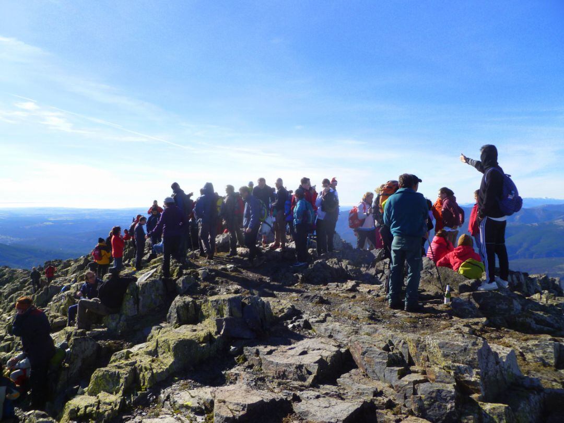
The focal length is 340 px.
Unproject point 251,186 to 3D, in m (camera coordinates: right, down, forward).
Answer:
(-1.83, -1.49, 20.16)

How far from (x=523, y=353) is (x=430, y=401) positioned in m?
3.28

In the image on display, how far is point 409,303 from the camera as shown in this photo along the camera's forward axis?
29.8ft

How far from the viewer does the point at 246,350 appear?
319 inches

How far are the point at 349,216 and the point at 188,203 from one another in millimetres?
8524

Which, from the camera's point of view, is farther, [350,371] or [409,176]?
[409,176]

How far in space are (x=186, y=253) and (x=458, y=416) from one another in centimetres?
1436

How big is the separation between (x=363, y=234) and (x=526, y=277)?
305 inches

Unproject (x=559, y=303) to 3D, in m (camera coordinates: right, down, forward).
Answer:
(7.63, 2.52, 9.27)

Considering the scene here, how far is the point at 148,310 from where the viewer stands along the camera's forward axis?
1239cm

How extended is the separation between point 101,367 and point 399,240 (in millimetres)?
8505

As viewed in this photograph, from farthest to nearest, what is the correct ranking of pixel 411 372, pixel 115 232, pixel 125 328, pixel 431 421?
pixel 115 232, pixel 125 328, pixel 411 372, pixel 431 421

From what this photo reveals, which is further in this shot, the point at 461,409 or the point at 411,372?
the point at 411,372

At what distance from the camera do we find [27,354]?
9695 mm

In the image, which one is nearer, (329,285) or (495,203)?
(495,203)

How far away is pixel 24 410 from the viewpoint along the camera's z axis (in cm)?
922

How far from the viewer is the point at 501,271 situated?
9625mm

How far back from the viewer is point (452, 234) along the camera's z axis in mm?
13633

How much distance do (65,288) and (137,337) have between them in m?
13.3

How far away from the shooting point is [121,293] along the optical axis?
41.2ft

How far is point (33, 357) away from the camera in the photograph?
31.3 ft

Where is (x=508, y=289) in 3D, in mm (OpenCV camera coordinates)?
(6499, 2226, 9656)

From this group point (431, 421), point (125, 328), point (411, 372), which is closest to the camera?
point (431, 421)
